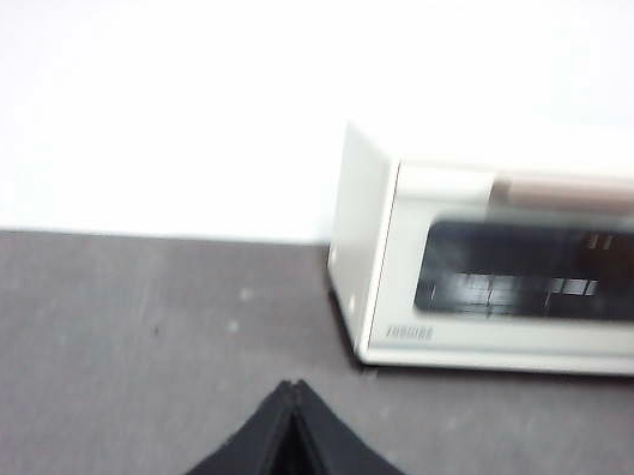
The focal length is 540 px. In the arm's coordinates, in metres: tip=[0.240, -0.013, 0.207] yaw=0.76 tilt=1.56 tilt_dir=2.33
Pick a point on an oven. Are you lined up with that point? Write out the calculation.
Oven: at (499, 257)
Where the gripper would land, going straight down: below the image
Error right in the image ≈ 0.173 m
Error up in the image ≈ 0.320 m
Image right, in the arm's axes = (cos(yaw), sin(yaw)) = (cos(0.76), sin(0.76)) = (0.725, 0.689)
Image up, in the arm's axes = (-sin(yaw), cos(yaw)) = (-0.689, 0.725)
Move = error right × image right + error up × image up = 0.173 × (0.725, 0.689) + 0.320 × (-0.689, 0.725) = (-0.095, 0.351) m
Target = tip + move = (0.240, -0.013) + (-0.095, 0.351) = (0.145, 0.338) m
Length of the move = √((-0.095)² + 0.351²) = 0.364 m
Lined up (within 0.02 m)? 0.364 ≥ 0.02, so no
